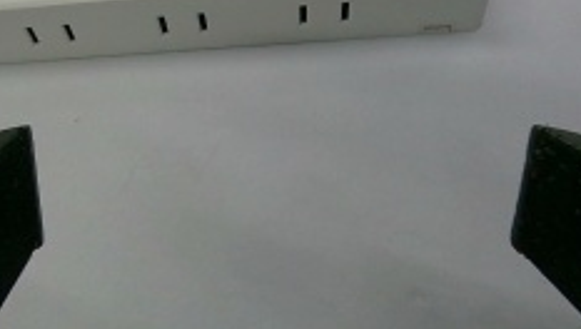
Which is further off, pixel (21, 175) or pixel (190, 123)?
pixel (190, 123)
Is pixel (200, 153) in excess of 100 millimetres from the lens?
Yep
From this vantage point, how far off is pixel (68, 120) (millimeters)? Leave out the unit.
160
